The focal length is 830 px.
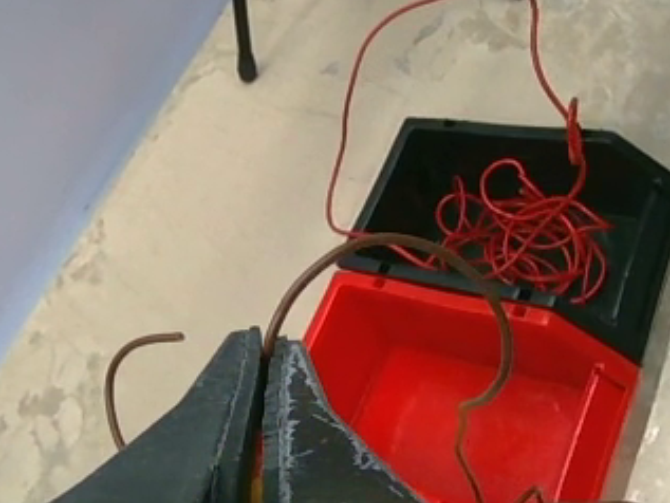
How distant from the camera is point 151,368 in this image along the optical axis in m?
0.642

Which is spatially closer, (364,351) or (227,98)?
(364,351)

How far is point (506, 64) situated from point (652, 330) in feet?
0.848

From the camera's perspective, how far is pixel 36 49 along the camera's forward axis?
733 mm

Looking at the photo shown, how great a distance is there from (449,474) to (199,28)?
0.561 metres

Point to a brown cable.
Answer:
(415, 244)

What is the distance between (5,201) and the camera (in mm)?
732

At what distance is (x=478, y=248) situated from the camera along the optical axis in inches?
21.68

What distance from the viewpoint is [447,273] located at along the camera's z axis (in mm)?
480

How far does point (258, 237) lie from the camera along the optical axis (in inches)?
26.34

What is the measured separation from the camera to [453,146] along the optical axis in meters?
0.547

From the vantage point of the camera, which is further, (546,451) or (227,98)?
(227,98)

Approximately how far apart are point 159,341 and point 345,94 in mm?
263

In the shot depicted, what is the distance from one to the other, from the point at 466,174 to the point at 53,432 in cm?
37.7

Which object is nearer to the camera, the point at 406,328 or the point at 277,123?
the point at 406,328

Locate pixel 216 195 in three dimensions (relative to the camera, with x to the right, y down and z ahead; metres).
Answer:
(-0.104, -0.049, 0.716)

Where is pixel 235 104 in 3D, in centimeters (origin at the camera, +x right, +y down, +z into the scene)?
(-9.4, -13.9, 77.2)

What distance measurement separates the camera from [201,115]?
0.785 metres
